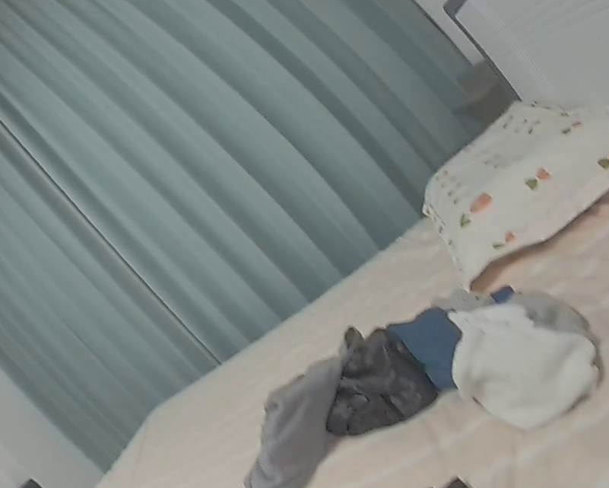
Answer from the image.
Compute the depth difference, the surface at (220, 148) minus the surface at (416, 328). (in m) ~1.13 metres.
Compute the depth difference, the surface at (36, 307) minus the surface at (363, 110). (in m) ~0.53 metres.
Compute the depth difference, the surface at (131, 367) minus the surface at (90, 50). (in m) ~0.48 metres.
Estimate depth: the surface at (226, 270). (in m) ~1.82 metres.
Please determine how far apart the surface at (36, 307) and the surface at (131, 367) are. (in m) ~0.76 metres.
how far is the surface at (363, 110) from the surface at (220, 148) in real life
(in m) ~0.60 metres.
